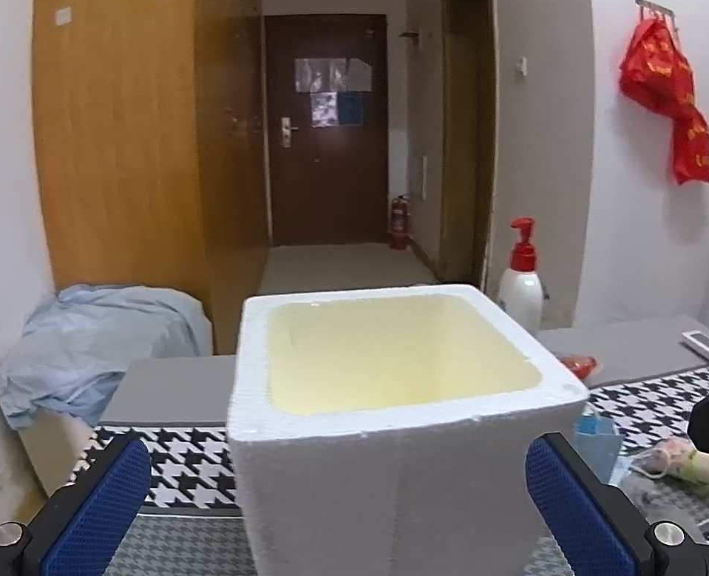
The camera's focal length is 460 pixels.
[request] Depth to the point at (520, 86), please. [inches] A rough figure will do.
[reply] 69 in
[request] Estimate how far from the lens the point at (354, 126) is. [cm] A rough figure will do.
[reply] 371 cm
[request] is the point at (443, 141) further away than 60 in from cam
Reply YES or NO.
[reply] YES
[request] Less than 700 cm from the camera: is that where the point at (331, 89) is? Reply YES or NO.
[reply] YES
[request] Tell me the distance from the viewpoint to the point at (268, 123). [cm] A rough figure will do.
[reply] 362 cm
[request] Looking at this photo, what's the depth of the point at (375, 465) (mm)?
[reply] 192 mm
